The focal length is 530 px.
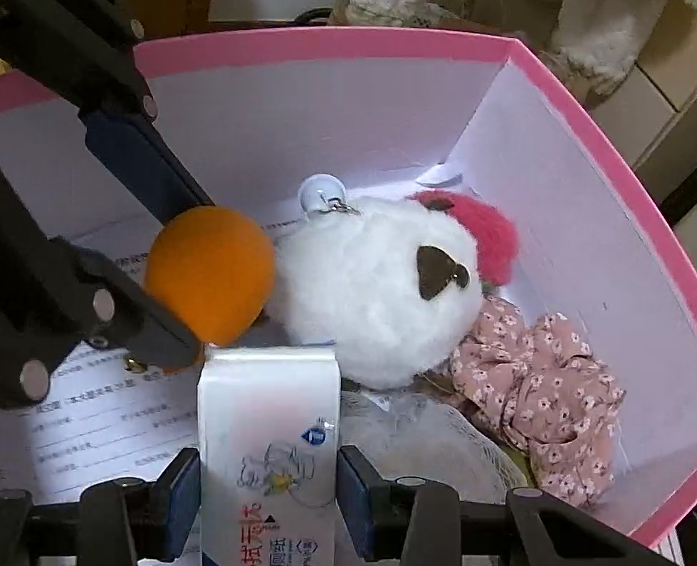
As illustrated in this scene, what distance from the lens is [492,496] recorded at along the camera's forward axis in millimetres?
161

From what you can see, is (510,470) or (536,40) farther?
(536,40)

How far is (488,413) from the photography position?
186 millimetres

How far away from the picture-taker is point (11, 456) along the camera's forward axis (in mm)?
168

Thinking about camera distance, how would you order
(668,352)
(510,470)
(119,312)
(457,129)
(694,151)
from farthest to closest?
1. (694,151)
2. (457,129)
3. (668,352)
4. (510,470)
5. (119,312)

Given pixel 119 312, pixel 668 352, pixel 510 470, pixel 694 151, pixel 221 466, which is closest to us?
pixel 119 312

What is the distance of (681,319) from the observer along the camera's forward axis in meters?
0.185

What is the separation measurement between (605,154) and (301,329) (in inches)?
5.94

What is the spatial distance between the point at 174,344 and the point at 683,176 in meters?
1.183

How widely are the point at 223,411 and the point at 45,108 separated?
0.379ft

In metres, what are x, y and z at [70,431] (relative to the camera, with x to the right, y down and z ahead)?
(-0.109, 0.057, 0.182)

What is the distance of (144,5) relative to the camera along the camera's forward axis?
0.779 metres

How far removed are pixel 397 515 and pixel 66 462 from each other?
13.9 cm

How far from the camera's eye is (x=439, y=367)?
0.651 feet

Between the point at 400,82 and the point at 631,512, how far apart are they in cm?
19.1

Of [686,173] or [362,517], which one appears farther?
[686,173]

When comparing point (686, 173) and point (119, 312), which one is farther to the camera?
point (686, 173)

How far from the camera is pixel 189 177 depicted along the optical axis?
14.8 centimetres

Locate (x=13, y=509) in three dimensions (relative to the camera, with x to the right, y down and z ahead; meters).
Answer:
(-0.059, 0.040, 0.074)

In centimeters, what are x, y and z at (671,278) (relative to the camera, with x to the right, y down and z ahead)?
(13.3, -0.6, 18.8)

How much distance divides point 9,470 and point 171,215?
0.394ft

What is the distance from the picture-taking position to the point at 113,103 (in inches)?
4.96

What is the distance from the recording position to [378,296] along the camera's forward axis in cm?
18.2
